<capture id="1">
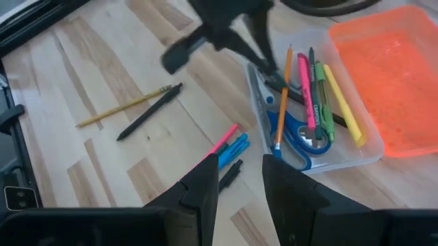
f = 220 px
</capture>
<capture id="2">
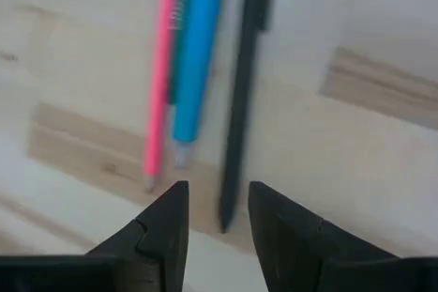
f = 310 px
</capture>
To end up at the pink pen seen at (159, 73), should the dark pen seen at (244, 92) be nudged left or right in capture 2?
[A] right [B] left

B

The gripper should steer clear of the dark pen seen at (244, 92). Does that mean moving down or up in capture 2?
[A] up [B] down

B

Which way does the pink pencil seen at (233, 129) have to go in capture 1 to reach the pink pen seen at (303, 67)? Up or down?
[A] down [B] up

B

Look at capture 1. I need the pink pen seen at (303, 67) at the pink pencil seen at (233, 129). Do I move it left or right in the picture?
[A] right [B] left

B

